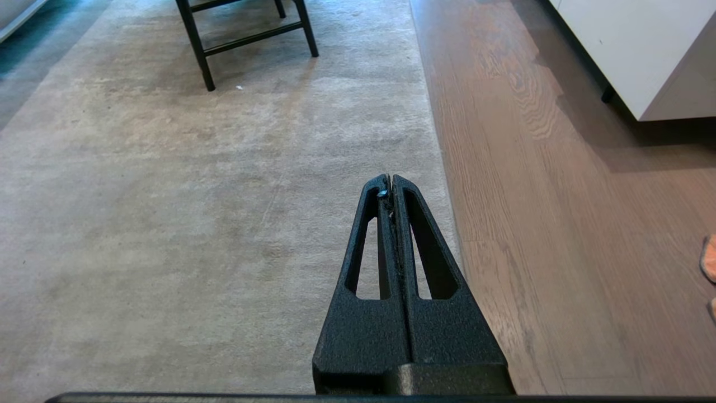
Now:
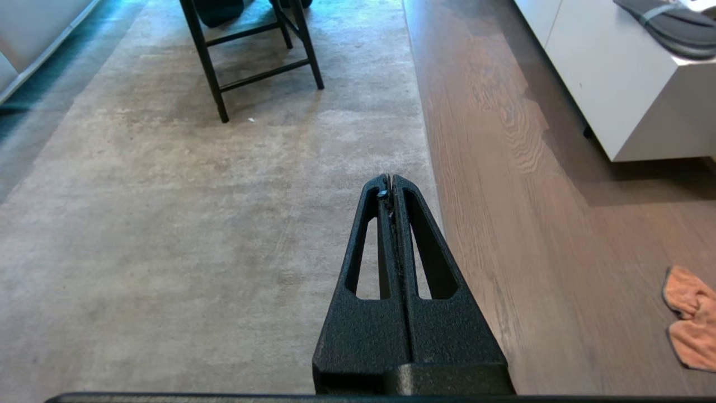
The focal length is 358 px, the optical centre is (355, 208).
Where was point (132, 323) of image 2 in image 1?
[98, 300]
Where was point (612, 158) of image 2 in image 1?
[638, 117]
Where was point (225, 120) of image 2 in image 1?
[211, 88]
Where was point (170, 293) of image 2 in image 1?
[142, 268]
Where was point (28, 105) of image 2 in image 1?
[1, 75]
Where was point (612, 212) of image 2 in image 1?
[638, 179]
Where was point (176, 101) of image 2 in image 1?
[159, 70]
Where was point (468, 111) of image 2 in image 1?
[474, 77]
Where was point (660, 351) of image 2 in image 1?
[703, 328]
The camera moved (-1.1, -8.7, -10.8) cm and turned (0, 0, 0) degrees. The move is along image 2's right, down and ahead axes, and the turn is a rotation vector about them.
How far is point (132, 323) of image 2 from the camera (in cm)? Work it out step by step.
Same point in image 1: (98, 300)
Lens distortion: small
With the camera's turn undone = (98, 300) rotated by (0, 0, 0) degrees = (98, 300)
Parallax in x = 98 − 132 = -34 px
Pixels from centre = 98 − 355 = -257 px
Depth = (focal length × move right − pixels from centre × move ahead) ÷ parallax = (358 × (-1.1) − (-257) × (-10.8)) ÷ (-34) = (-393.8 − 2775.6) ÷ (-34) = -3169.4 ÷ (-34) = 93.2 cm
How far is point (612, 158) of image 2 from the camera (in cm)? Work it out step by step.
Same point in image 1: (638, 117)
Lens distortion: small
With the camera's turn undone = (638, 117) rotated by (0, 0, 0) degrees = (638, 117)
Parallax in y = 117 − 158 = -41 px
Pixels from centre = 117 − 208 = -91 px
Depth = (focal length × move down − pixels from centre × move ahead) ÷ parallax = (358 × (-8.7) − (-91) × (-10.8)) ÷ (-41) = (-3114.6 − 982.8) ÷ (-41) = -4097.4 ÷ (-41) = 99.9 cm
